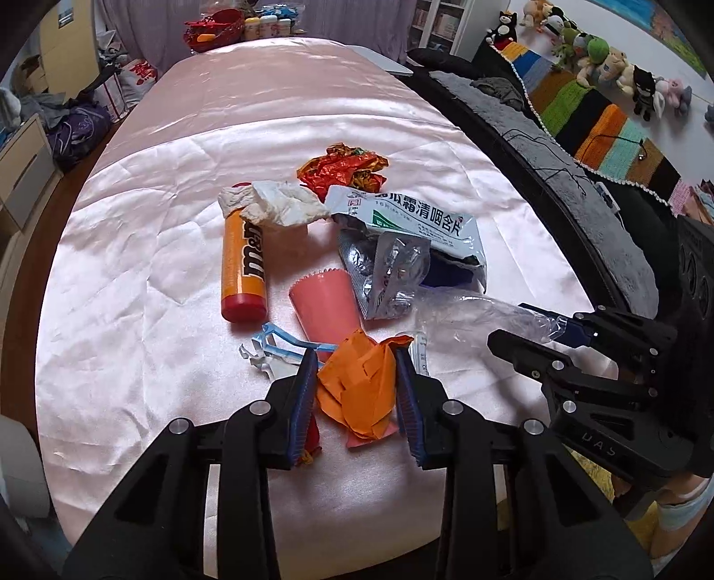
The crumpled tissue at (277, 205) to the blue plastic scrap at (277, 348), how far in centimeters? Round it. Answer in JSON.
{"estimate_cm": 8}
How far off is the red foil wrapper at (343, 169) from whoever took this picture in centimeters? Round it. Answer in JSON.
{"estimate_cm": 20}
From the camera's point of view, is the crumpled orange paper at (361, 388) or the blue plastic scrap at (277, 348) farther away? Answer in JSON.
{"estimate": "blue plastic scrap"}
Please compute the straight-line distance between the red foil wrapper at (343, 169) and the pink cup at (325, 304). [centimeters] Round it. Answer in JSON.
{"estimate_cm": 11}
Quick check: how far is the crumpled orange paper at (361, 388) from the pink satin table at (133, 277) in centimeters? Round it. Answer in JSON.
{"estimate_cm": 18}
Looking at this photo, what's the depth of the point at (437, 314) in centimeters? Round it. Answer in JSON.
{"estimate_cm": 18}
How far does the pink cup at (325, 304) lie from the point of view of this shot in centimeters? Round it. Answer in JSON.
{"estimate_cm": 14}
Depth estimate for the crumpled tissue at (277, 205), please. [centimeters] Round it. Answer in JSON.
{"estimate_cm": 15}
